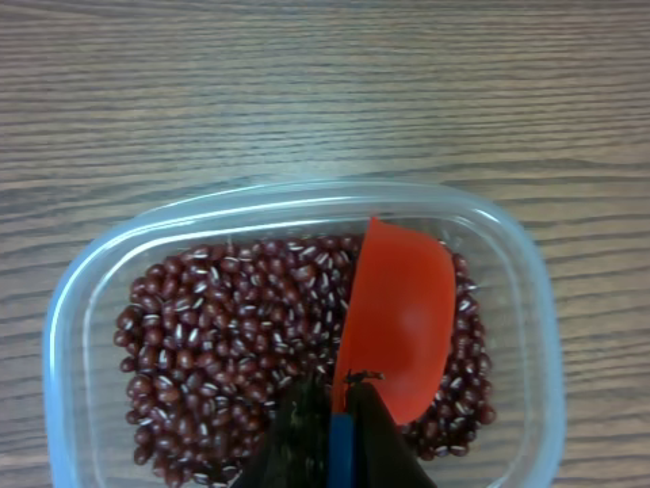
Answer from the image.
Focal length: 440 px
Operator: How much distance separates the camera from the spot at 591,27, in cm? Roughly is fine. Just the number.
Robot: 22
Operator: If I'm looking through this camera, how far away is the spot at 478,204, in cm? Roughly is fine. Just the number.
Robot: 14
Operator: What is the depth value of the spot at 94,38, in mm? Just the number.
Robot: 208
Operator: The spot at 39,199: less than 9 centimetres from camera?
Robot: no
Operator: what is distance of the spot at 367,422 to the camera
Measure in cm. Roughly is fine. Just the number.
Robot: 7
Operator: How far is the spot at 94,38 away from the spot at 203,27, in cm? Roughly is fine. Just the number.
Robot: 5
